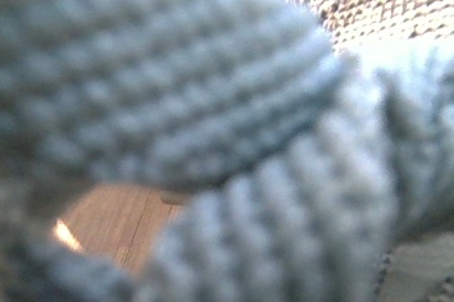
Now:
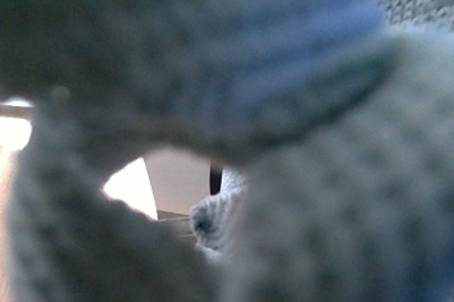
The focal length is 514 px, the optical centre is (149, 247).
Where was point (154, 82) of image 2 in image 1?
moved
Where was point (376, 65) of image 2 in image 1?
moved
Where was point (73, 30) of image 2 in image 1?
moved
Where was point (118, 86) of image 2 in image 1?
moved
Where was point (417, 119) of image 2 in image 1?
moved
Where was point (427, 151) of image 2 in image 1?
moved
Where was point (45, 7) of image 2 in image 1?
moved
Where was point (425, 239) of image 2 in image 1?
moved
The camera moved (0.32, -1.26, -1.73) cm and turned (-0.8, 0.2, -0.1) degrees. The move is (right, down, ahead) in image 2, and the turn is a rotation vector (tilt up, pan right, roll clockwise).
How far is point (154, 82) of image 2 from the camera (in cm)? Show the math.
Same point in image 1: it moved, so can't triangulate
Depth: about 5.7 cm
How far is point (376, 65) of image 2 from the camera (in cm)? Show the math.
Same point in image 1: it moved, so can't triangulate
Depth: about 6.0 cm
